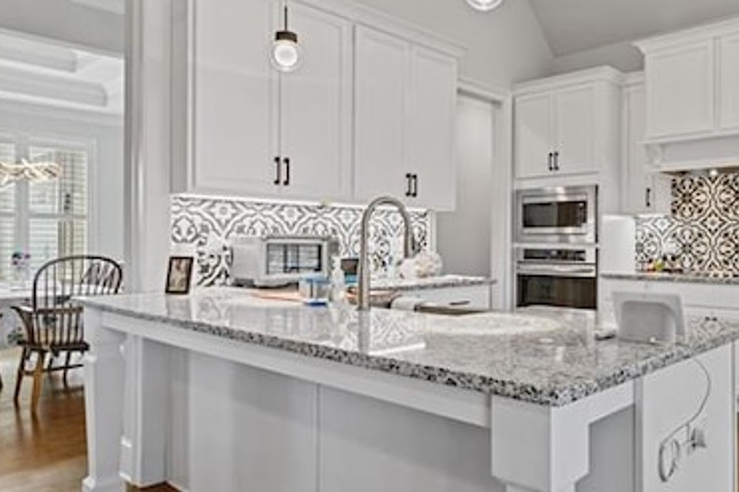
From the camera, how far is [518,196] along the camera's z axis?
5.41 metres

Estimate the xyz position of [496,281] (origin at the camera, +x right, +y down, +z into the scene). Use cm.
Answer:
(106, 30, 519)

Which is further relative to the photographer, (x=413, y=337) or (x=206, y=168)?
(x=206, y=168)

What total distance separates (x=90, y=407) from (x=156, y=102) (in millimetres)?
1491

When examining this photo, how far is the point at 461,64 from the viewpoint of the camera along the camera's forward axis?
16.6 feet

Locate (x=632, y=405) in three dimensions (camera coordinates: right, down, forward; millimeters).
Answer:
(535, 324, 1235)

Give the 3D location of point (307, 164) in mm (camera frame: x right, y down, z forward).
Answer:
(-339, -478, 3844)

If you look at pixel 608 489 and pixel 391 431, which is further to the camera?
pixel 391 431

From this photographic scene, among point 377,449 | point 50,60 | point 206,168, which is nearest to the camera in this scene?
point 377,449

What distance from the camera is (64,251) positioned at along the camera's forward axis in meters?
8.33

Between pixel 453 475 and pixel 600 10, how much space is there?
4.73 metres

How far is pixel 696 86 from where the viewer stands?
419 centimetres

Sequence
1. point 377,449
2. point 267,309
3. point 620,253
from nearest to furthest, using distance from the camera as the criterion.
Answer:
point 377,449, point 267,309, point 620,253

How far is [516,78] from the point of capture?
5.51 m

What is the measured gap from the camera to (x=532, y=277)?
5.25 metres

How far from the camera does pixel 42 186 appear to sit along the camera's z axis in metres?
8.18

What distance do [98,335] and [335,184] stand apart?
163 centimetres

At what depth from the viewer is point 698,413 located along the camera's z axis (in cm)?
146

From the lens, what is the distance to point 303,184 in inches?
150

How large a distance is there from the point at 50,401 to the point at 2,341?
63 cm

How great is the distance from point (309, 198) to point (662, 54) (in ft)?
8.95

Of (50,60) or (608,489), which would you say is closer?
(608,489)

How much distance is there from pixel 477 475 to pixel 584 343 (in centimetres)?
47
